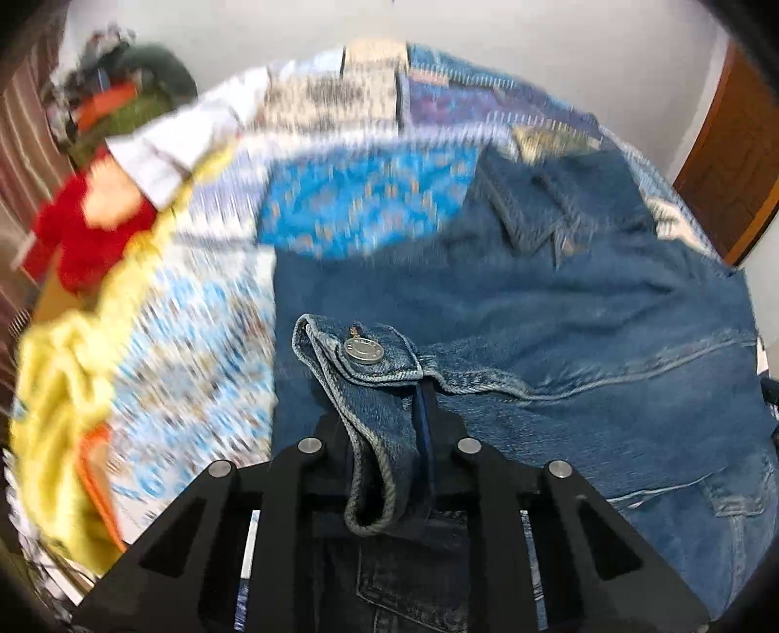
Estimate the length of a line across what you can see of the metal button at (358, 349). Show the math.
True size: about 1.7 cm
Edge pixels: (344, 344), (382, 357)
Size in the image = sqrt((382 - 344)^2 + (357 - 344)^2) = 40 px
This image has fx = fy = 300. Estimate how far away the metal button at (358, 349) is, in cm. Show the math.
Distance from the camera = focal length * true size / size in the image = 300 * 1.7 / 40 = 12.8 cm
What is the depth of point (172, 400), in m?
0.151
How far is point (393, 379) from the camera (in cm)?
11.6
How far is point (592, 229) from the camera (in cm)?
22.5
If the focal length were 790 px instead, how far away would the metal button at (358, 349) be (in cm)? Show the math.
Distance from the camera = focal length * true size / size in the image = 790 * 1.7 / 40 = 33.6 cm
